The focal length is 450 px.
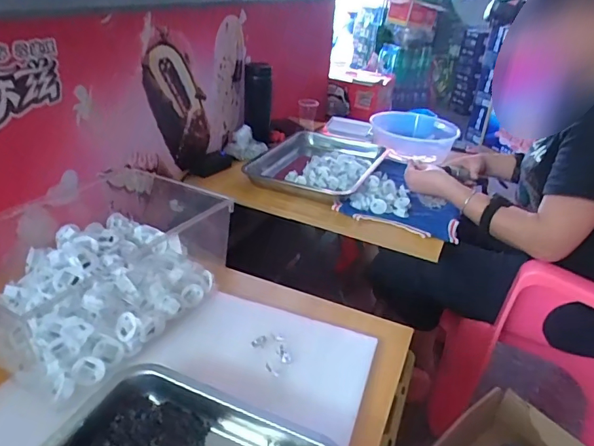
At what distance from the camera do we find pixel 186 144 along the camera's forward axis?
1023 millimetres

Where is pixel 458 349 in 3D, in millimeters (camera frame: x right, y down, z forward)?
(422, 332, 1173)

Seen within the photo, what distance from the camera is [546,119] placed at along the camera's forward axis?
1.297 meters

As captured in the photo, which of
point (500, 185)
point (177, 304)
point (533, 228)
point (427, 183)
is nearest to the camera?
point (177, 304)

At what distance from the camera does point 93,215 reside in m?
0.832

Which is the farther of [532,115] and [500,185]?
[532,115]

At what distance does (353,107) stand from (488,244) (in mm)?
841

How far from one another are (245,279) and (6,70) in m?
0.464

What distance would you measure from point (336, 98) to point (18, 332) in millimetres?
1303

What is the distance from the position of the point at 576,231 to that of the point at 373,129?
23.63 inches

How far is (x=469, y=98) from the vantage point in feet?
8.703

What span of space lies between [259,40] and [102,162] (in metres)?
0.667

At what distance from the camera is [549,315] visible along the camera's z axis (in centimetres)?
86.7

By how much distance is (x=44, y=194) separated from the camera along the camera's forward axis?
0.739 metres

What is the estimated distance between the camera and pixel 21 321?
536 millimetres

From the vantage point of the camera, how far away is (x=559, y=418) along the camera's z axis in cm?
108.6

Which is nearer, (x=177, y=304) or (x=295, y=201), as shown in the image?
(x=177, y=304)

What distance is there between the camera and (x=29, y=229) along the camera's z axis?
2.289 ft

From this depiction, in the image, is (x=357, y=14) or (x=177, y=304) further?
(x=357, y=14)

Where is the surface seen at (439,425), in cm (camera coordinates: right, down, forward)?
(37.2, 53.1, 117.3)

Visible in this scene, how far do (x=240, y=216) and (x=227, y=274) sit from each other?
0.566 meters

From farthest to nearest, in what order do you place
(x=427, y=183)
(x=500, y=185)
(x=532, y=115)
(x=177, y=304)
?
(x=532, y=115), (x=500, y=185), (x=427, y=183), (x=177, y=304)

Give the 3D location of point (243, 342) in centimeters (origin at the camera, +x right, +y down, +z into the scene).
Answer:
(-7.2, 16.2, 60.5)
